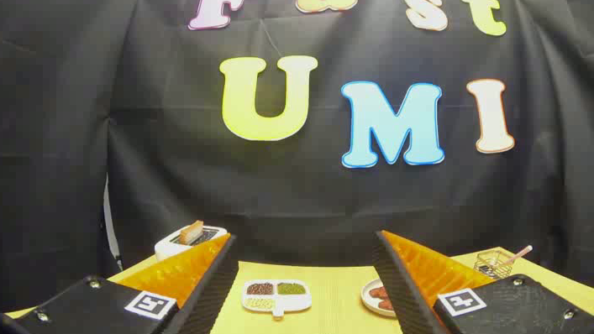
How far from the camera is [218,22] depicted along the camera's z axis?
81.5 centimetres

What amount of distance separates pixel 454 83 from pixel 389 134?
32.2 centimetres

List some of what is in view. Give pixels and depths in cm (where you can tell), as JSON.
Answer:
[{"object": "small plate", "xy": [378, 297], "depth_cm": 52.9}, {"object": "white toaster", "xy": [188, 238], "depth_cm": 55.0}, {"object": "wire basket", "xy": [495, 263]}]

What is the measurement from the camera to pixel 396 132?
0.785 meters

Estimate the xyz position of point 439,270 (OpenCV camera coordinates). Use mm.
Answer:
(61, 55, 101)

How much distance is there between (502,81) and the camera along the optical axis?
76.3cm

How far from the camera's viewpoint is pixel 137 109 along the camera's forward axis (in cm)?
81.4

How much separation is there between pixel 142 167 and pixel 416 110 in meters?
0.910

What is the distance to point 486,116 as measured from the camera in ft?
2.519

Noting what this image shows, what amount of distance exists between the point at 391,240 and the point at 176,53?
955 mm

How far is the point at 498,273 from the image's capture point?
1.622 feet

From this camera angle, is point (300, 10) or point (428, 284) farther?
point (300, 10)

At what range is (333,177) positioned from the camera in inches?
31.24

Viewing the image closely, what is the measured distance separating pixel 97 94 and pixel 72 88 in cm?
11.3

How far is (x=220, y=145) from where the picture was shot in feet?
2.635

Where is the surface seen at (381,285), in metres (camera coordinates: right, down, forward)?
(0.193, 0.332, 0.580)

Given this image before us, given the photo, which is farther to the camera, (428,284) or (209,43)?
(209,43)

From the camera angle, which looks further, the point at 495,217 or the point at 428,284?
the point at 495,217
